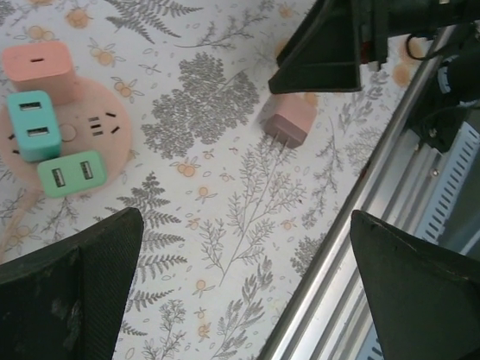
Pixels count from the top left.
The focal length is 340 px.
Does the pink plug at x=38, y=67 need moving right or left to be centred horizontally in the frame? Right
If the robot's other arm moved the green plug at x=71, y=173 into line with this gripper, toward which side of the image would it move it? Right
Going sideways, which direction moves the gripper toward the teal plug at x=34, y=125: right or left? Left
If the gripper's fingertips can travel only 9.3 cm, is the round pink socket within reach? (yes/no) No
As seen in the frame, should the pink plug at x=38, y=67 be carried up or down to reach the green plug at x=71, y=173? Down
